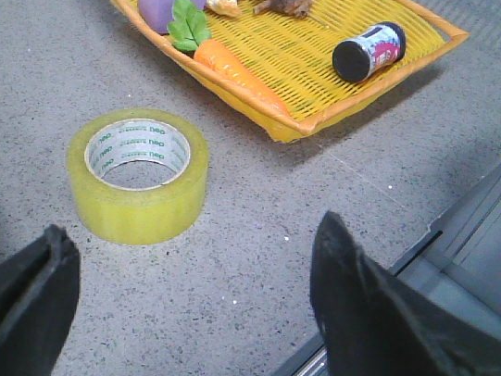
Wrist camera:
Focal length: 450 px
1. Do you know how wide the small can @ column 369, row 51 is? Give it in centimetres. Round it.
4 centimetres
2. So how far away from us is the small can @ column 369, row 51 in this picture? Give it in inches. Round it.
19 inches
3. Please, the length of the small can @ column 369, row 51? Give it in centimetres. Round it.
9 centimetres
